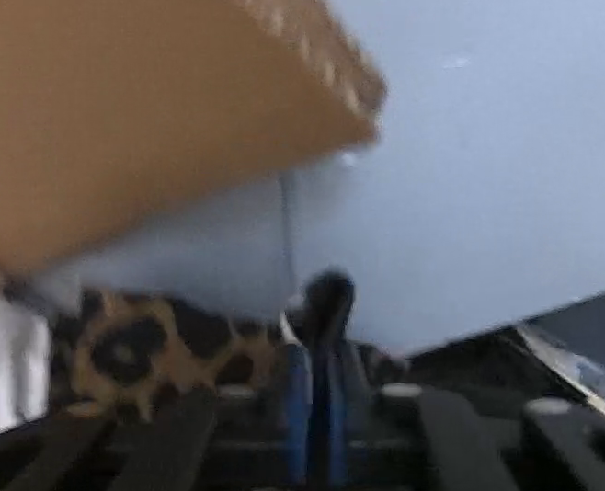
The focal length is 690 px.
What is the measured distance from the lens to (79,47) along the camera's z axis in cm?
16.0

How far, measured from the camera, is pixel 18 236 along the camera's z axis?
0.806 feet

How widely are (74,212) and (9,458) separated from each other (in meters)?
0.156

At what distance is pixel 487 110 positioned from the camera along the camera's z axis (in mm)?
223

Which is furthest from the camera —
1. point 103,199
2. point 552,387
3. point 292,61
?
point 552,387

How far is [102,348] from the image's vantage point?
0.232m

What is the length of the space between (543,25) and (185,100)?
0.363 ft

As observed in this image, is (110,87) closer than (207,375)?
Yes

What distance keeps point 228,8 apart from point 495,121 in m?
0.121

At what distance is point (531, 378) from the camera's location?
1.776 ft

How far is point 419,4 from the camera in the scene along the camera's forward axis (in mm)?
188

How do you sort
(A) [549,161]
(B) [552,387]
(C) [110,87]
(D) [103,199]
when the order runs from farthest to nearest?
(B) [552,387]
(A) [549,161]
(D) [103,199]
(C) [110,87]

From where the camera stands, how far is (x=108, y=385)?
22.7 centimetres

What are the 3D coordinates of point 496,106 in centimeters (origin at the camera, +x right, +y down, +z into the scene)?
(6.6, -4.7, 22.1)

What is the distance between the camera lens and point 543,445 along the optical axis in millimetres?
81

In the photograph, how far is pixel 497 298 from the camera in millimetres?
331

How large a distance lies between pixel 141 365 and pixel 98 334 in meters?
0.019

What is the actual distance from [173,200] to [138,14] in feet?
0.240

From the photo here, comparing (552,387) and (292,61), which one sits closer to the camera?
(292,61)

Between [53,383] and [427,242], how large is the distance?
162 mm

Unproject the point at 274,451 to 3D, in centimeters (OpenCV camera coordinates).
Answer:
(-0.4, 2.9, 9.1)

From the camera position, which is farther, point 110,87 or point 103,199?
point 103,199

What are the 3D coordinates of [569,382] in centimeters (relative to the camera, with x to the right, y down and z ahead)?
(22.9, 12.0, 54.7)
